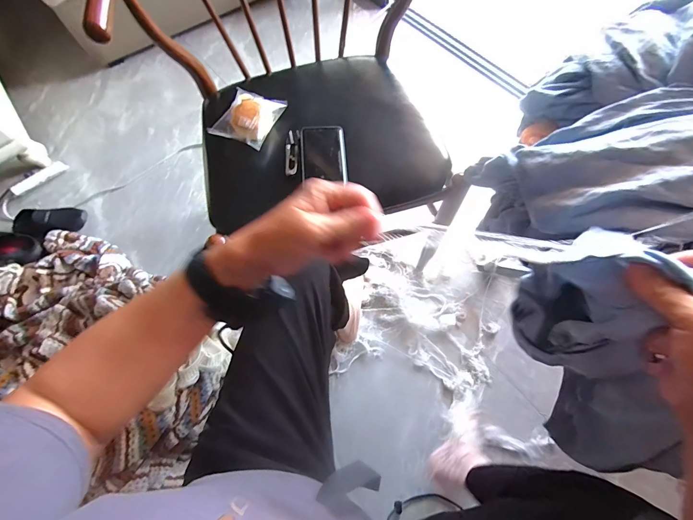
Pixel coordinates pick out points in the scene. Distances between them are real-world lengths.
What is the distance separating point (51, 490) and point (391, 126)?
2.039 ft

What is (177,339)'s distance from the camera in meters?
0.28

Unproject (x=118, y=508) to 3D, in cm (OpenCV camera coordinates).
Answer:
(-13.2, 14.4, 19.4)

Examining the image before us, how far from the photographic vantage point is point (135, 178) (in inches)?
43.25

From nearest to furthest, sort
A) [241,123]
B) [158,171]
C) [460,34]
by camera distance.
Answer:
[241,123]
[158,171]
[460,34]

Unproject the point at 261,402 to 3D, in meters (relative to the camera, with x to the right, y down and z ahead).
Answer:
(-0.111, 0.187, 0.437)

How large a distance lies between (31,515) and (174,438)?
650 mm

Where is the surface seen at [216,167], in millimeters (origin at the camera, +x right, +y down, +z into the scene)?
(-234, -167, 602)

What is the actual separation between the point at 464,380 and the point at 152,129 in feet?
4.17

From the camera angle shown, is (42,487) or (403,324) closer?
(42,487)

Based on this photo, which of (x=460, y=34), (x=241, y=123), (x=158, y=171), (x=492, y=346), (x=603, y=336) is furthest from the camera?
(x=460, y=34)

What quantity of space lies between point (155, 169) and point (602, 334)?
1.25 m

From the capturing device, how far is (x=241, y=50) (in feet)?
4.59

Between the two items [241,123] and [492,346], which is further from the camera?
[492,346]

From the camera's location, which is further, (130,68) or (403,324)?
(130,68)

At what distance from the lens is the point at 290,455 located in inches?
16.93

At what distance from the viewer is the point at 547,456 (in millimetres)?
731

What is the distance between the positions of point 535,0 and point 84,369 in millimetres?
1948

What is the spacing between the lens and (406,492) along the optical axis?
0.74 metres

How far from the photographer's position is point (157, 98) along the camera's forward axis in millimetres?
1222

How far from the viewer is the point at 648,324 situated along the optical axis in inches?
9.80

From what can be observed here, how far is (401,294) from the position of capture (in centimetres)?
90.7

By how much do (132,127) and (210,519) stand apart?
131.3 cm
